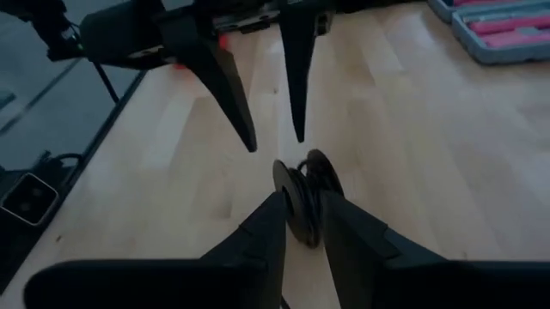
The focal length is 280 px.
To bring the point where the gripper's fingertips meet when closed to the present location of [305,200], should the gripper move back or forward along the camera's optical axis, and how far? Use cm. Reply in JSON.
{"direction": "forward", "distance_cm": 9.1}

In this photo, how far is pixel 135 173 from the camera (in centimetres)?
32.5

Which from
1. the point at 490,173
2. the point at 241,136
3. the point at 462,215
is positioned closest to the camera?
the point at 241,136

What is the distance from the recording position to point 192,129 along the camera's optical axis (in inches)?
14.36

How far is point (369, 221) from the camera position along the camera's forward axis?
79mm

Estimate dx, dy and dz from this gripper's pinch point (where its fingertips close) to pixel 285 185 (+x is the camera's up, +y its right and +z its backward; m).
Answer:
(-0.005, -0.004, -0.111)

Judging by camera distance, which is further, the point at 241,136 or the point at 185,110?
the point at 185,110

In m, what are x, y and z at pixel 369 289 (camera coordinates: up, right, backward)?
(-0.031, 0.021, -0.064)

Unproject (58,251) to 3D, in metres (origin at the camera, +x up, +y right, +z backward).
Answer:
(-0.092, -0.211, -0.268)

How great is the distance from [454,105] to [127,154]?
1.291 feet

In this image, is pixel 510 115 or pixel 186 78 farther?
pixel 186 78

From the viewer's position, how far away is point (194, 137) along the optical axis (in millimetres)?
352

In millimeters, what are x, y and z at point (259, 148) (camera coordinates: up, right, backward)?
(9, -20, -320)

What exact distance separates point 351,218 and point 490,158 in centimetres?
25.4

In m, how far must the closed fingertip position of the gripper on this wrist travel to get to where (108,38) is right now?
0.144

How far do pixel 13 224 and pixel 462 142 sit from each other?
445 millimetres

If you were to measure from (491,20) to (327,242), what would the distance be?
46.1cm

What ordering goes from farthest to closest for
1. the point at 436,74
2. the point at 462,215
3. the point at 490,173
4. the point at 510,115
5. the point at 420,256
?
the point at 436,74 > the point at 510,115 > the point at 490,173 > the point at 462,215 > the point at 420,256

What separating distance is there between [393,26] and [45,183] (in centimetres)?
53.4

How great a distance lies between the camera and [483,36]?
368mm

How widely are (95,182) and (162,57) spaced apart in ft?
0.744

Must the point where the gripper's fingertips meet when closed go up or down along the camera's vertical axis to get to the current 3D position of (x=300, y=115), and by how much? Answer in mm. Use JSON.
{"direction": "up", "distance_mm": 43}

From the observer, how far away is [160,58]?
0.189 metres

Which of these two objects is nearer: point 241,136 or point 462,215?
point 241,136

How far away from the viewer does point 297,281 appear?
21.3 centimetres

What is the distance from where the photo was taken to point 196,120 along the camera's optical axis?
37.7cm

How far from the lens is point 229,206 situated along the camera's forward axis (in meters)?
0.272
